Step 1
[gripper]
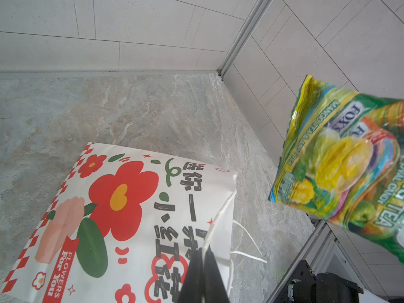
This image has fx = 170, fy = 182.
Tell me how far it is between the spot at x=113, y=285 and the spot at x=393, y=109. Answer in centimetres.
29.8
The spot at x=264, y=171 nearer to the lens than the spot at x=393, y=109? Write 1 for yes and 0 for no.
0
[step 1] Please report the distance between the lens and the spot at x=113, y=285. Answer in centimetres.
14.8
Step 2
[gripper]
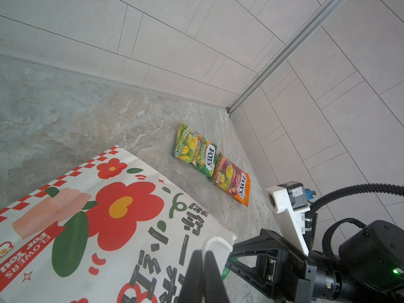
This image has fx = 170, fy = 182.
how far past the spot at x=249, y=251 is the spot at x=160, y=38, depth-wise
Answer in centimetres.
26.6
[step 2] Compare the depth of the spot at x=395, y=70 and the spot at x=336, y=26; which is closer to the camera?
spot at x=395, y=70
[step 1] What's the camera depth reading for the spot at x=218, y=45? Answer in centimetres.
69.1
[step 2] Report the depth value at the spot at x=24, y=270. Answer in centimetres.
16.7
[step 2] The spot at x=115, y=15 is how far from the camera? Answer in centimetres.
41.9
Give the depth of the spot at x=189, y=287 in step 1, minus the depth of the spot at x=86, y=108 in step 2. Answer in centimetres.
-37.2
